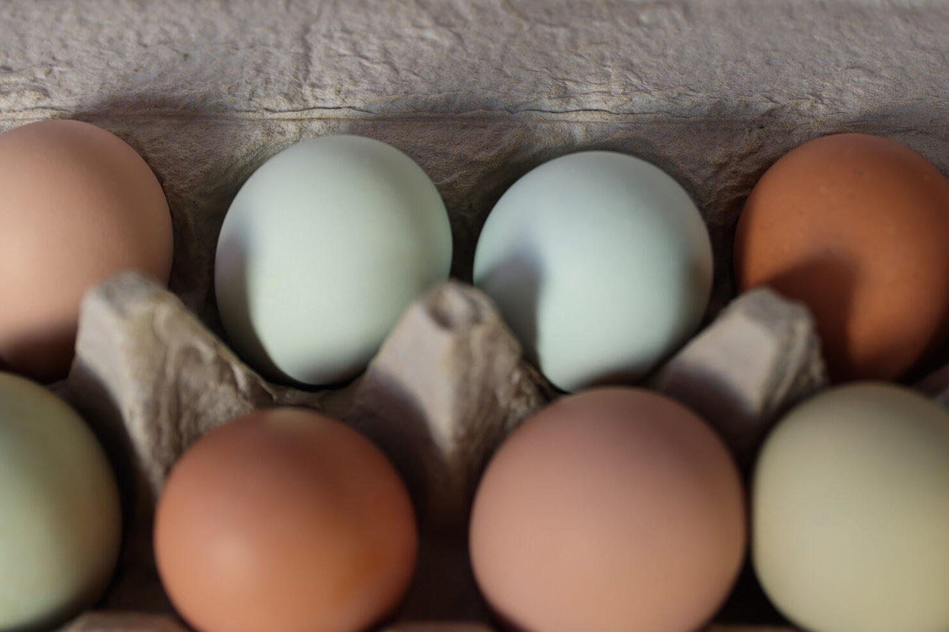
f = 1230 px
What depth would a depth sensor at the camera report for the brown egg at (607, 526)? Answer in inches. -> 7.3
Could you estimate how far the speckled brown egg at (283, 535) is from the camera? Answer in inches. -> 7.4
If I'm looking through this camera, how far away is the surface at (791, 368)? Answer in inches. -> 8.3
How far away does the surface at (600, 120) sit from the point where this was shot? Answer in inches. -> 10.6
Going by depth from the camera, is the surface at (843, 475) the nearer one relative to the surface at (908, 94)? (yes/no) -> Yes.
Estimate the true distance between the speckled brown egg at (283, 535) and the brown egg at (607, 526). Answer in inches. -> 2.0
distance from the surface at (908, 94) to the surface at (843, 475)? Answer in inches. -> 4.2
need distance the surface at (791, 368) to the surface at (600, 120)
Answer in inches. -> 3.0
